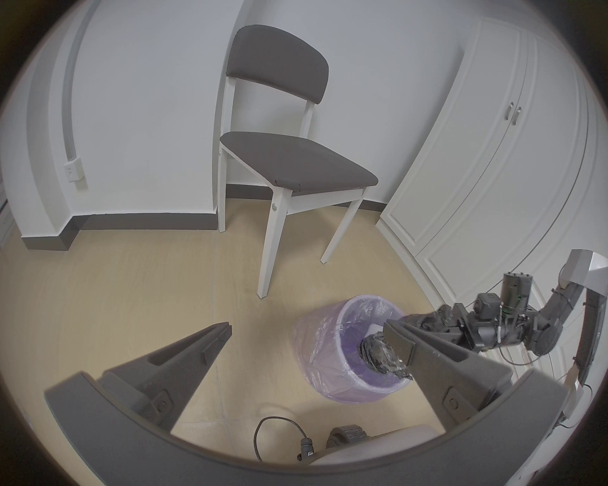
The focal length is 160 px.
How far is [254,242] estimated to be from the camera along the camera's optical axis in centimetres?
71.7

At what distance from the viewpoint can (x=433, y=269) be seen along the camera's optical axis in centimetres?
75.4

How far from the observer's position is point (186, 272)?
0.514 m

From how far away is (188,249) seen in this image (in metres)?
0.579

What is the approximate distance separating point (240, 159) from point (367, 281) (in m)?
0.717

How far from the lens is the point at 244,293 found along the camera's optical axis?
537 mm

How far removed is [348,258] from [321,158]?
55.3cm

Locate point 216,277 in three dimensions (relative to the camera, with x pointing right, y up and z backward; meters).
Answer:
(-0.312, -0.121, -0.543)

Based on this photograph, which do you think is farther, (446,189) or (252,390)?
(446,189)

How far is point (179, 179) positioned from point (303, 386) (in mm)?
798

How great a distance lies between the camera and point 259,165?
28.0 centimetres

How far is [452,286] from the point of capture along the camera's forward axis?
647 mm

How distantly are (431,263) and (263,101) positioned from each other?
3.895ft

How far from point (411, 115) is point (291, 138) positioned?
0.922 meters

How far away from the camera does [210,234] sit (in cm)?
66.7

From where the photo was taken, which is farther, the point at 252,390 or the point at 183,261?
the point at 183,261

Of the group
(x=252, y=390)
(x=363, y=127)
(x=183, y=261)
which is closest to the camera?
(x=252, y=390)

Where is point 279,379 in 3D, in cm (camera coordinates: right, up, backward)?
(-6.7, -38.3, -37.9)

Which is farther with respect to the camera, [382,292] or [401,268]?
[401,268]

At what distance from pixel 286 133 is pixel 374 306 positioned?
84.6 cm

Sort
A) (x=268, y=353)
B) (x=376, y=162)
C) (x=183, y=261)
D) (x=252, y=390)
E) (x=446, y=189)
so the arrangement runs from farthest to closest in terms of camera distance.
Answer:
(x=376, y=162), (x=446, y=189), (x=183, y=261), (x=268, y=353), (x=252, y=390)

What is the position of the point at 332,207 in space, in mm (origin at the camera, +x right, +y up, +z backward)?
(219, 263, -1173)

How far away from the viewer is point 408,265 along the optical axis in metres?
0.921
